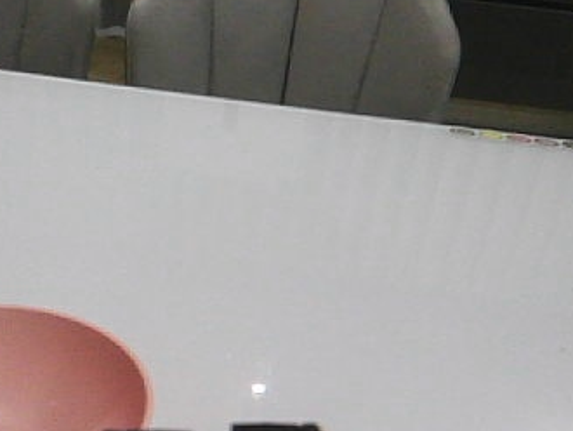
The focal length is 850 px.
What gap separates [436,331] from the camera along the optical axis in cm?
53.2

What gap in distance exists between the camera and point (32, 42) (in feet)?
4.29

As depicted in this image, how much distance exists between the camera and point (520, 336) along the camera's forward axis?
21.30 inches

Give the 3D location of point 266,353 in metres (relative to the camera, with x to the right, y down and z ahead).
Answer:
(-0.011, 0.078, 0.479)

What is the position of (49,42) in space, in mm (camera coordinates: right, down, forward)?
(-358, -262, 1281)

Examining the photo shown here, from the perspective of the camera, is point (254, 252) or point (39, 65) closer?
point (254, 252)

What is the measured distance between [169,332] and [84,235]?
0.13m

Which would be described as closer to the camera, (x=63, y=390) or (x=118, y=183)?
(x=63, y=390)

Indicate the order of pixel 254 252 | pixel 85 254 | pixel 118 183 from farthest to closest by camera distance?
pixel 118 183
pixel 254 252
pixel 85 254

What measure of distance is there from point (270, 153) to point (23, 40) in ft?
2.31

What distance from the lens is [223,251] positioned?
0.59 m

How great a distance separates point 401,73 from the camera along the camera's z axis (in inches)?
49.49

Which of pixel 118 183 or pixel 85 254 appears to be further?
pixel 118 183

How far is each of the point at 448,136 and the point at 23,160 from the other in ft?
1.41

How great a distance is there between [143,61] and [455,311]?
799mm

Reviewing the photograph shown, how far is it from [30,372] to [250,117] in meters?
0.52

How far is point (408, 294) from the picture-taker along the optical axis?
569 mm

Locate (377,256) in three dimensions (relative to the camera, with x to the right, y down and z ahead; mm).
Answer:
(64, 29, 614)

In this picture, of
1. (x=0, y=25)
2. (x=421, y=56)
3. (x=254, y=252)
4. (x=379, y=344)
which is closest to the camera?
(x=379, y=344)

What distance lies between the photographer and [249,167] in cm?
73.8

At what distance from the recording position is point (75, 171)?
26.64 inches

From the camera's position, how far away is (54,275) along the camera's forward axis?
523 mm

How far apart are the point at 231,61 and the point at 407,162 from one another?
0.58 metres
